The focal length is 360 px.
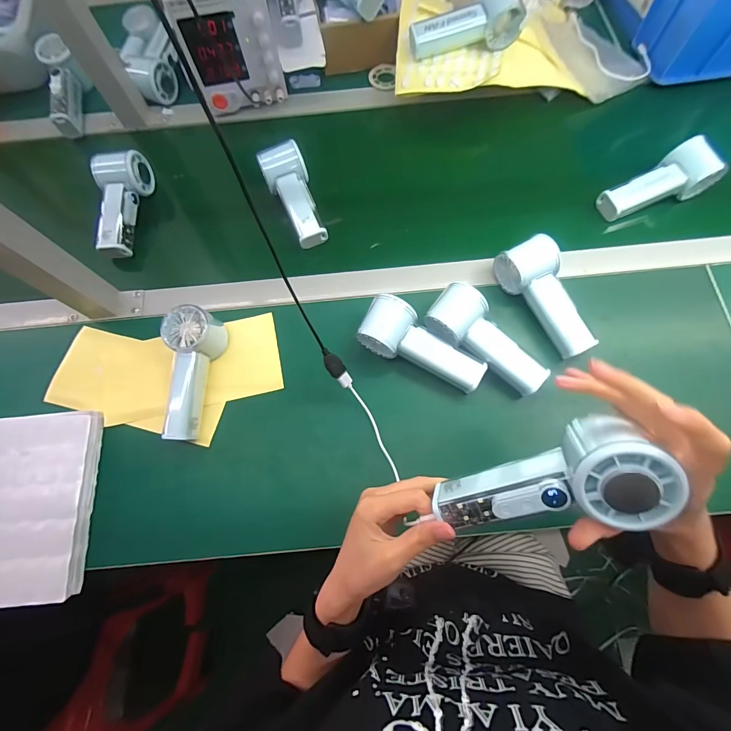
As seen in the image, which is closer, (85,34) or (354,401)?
(354,401)

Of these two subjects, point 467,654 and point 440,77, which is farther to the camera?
point 440,77

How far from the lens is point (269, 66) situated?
52.9 centimetres

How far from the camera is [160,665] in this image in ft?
3.37

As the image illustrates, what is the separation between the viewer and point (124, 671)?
96.8 cm

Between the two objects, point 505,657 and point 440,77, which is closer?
point 505,657

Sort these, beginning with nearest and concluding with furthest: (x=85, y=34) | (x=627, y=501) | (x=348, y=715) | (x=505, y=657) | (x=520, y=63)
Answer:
(x=627, y=501), (x=348, y=715), (x=505, y=657), (x=85, y=34), (x=520, y=63)

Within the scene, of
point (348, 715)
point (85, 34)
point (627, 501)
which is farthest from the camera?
point (85, 34)

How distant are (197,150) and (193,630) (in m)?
1.13

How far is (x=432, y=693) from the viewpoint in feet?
0.87

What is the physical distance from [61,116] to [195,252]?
0.31 m

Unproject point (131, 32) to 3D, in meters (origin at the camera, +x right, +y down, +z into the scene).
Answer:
(-0.395, -0.563, 0.604)

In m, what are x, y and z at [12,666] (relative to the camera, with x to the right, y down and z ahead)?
(-0.495, 0.422, 0.501)

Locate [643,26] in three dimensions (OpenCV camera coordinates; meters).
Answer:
(0.459, -0.559, 0.590)

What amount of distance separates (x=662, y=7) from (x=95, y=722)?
61.88 inches

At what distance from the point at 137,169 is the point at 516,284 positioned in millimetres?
552

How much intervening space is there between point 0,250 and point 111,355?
0.492 feet

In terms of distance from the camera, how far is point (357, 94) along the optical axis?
593mm

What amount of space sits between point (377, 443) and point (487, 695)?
22.5cm

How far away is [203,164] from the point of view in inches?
28.56

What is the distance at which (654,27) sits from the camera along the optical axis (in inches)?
22.45

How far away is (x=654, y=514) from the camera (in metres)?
0.21

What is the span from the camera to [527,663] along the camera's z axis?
0.34 metres
